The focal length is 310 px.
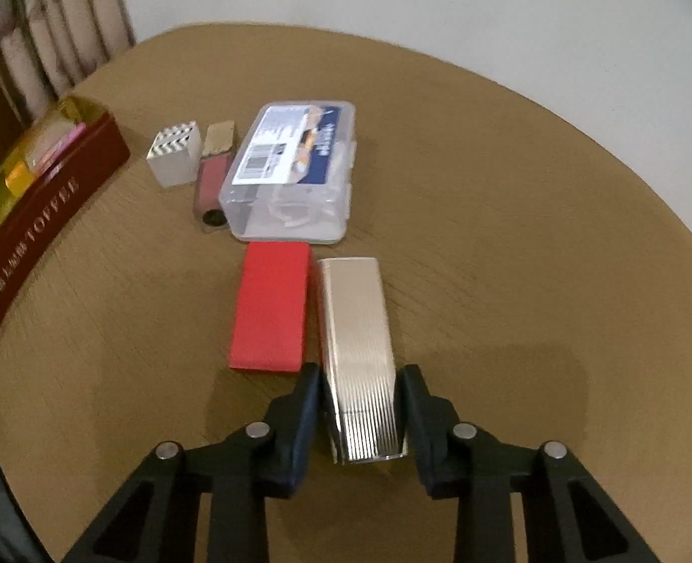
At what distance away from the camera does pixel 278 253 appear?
0.146 meters

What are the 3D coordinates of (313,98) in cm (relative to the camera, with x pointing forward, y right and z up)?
(25.0, -3.2, 16.9)

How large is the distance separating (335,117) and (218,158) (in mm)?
79

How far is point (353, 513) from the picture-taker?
0.113 metres

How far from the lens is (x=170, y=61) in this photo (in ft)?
1.067

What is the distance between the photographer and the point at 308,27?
1.213 feet

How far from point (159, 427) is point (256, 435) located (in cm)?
8.8

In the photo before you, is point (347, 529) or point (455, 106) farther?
point (455, 106)

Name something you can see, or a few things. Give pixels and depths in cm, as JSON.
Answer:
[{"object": "silver box", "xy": [358, 344], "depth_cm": 12.3}]

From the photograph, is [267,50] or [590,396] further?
[267,50]

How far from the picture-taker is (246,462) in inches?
2.61

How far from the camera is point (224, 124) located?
19.5 cm

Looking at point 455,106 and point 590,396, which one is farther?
point 455,106

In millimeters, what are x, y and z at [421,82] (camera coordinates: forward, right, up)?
(275, 78, 214)

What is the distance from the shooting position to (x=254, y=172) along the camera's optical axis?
147 millimetres

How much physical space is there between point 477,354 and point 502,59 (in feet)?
1.184

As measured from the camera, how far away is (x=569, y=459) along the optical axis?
0.185ft

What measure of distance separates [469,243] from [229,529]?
0.602 feet
